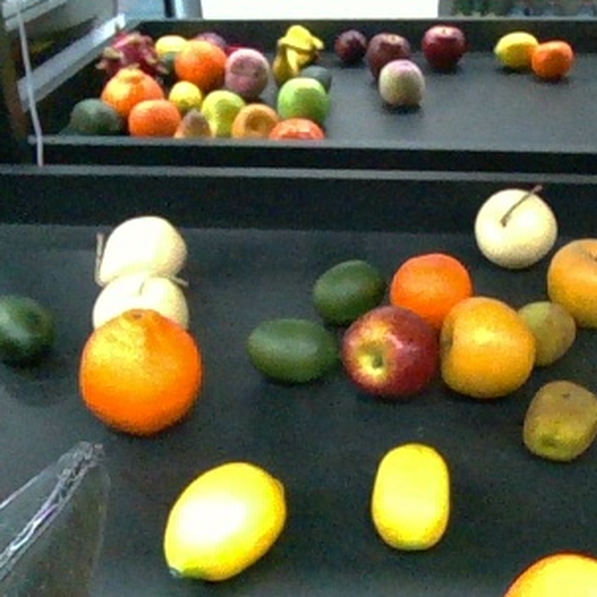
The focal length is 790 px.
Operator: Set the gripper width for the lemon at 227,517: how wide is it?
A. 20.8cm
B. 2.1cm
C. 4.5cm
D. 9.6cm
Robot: D
